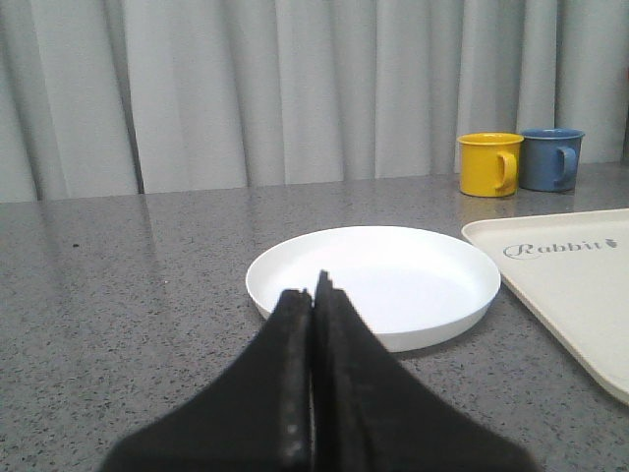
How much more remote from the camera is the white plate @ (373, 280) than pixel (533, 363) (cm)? 11.5 cm.
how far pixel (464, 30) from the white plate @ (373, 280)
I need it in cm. 44.1 cm.
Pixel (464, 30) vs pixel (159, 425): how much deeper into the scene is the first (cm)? 60.4 cm.
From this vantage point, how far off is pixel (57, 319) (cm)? 36.2 cm.
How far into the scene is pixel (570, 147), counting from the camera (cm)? 57.2 cm.
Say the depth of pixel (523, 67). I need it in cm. 69.2 cm.
